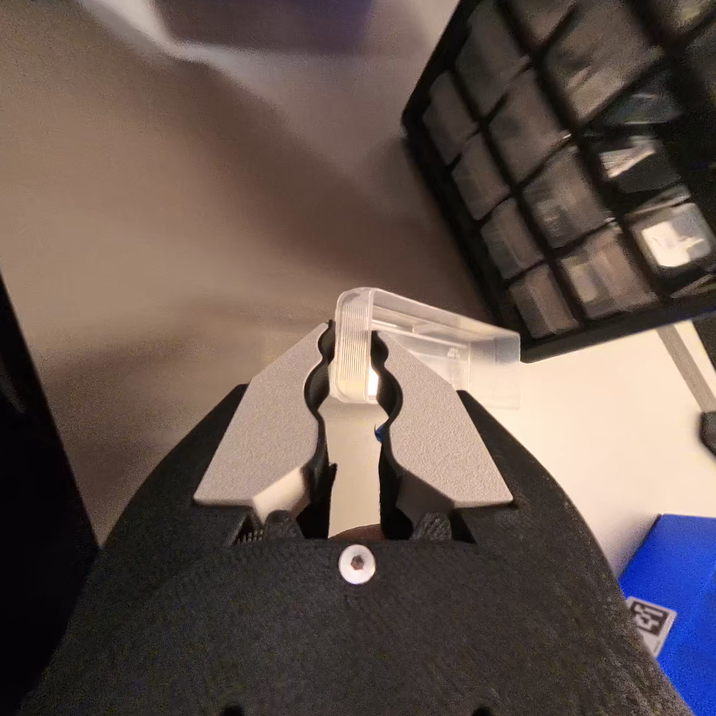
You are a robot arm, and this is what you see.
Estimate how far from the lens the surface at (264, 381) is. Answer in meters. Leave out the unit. 0.097
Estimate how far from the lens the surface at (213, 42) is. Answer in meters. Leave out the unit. 0.244
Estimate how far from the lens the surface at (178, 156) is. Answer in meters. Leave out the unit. 0.210
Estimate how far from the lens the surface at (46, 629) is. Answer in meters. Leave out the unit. 0.133
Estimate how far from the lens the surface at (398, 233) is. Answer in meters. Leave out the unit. 0.267
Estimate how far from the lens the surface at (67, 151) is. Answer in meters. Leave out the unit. 0.185
